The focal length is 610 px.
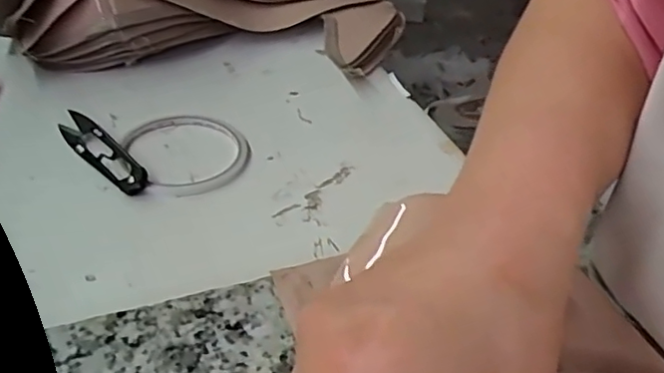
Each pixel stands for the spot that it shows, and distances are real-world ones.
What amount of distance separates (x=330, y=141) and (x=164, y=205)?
0.425 ft

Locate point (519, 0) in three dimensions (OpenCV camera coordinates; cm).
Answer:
(79.6, -78.7, 259.9)

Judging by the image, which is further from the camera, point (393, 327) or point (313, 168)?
point (313, 168)

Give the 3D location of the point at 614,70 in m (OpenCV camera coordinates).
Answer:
(0.120, -0.049, 0.261)

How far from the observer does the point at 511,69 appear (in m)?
0.290

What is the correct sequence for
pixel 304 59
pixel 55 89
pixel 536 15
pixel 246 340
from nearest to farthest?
pixel 246 340, pixel 536 15, pixel 55 89, pixel 304 59

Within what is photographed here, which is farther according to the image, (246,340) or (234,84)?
(234,84)

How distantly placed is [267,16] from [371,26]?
9.5 centimetres

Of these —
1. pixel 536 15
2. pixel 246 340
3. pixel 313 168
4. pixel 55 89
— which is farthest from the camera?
pixel 55 89

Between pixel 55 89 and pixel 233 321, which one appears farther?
pixel 55 89

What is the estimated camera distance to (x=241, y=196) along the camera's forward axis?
1.247 ft

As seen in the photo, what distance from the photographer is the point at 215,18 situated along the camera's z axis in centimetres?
51.5

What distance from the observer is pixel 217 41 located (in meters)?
0.517

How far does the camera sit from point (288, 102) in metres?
0.472

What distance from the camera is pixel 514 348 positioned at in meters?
0.172

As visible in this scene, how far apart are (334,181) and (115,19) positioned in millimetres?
212

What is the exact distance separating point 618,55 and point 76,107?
0.348 metres

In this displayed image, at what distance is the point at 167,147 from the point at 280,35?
17.7 cm

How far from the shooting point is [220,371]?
0.823 ft

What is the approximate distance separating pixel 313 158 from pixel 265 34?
0.169 meters

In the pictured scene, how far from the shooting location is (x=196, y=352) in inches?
10.12

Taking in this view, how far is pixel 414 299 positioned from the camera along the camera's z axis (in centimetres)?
17.7

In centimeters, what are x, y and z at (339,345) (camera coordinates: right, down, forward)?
(0.2, 4.4, 16.9)
